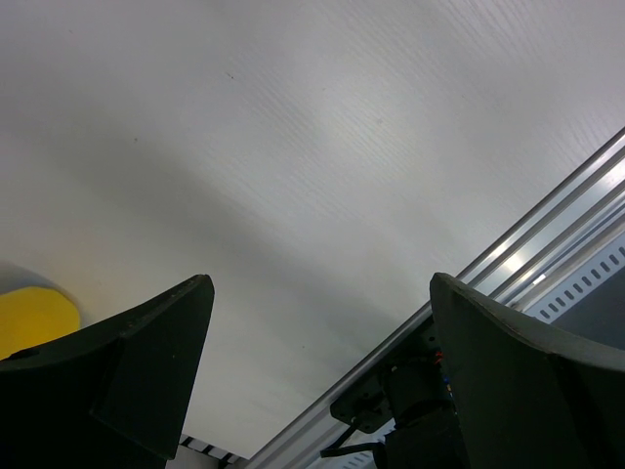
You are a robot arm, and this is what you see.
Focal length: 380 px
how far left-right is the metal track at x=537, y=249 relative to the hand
Right by 213 mm.
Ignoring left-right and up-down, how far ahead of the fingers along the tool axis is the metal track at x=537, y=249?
Approx. 149 mm.
